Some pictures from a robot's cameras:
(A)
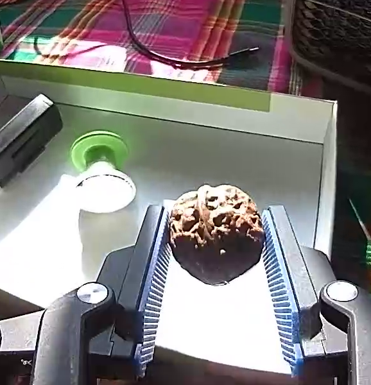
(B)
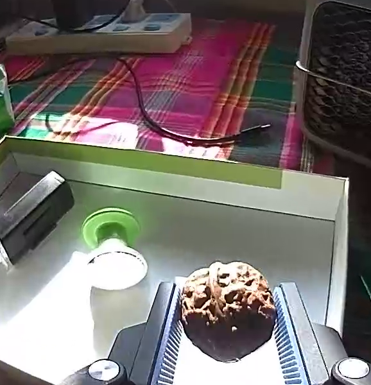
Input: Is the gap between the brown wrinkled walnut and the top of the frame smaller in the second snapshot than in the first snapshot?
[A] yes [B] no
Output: [B]
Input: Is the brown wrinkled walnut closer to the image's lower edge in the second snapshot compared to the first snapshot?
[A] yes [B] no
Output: [A]
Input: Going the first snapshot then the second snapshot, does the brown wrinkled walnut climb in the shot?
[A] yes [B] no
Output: [B]
